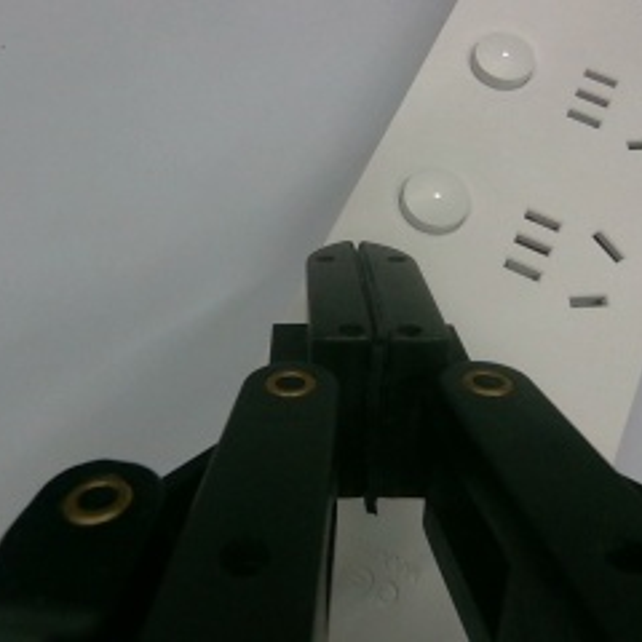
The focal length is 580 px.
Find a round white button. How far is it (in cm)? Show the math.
Position in the image: (501, 60)
Edge pixels: (472, 61), (533, 61)
Apparent size = 533 - 472 = 61 px
Physical size ≈ 1.5 cm
Depth = focal length × physical size / apparent size = 580 × 1.5 / 61 = 14.3 cm
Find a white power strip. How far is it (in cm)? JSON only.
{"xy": [530, 180], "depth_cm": 12.8}
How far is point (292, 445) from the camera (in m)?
0.064
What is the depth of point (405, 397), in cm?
8.0
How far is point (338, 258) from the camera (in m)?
0.103
